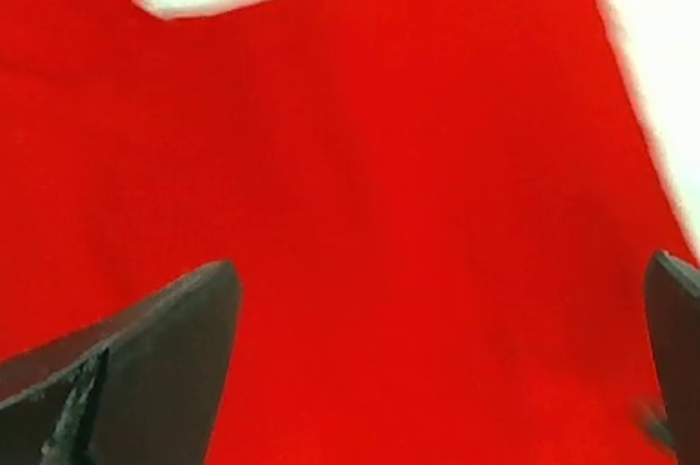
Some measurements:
What's the left-right separation from the fingertips to the red cloth at (408, 148)? A rough figure will do. Tell me briefly.
Answer:
Estimate: 1 inch left.
Measured only along the gripper's pointing direction, how far away from the fingertips is the red cloth at (408, 148)? A rough figure will do. Tell me briefly.
Answer:
Around 10 inches to go.
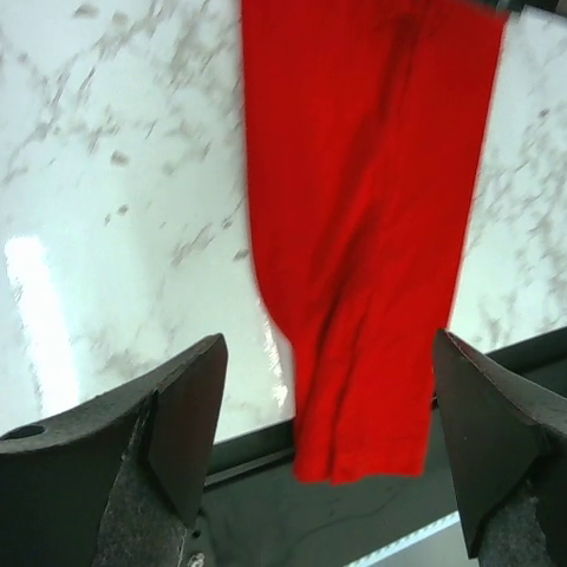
Measured only along the gripper's pointing direction, how far away from the fingertips is the red cloth at (369, 91)? A rough figure will do. Tell me briefly.
Answer:
Around 11 inches to go.
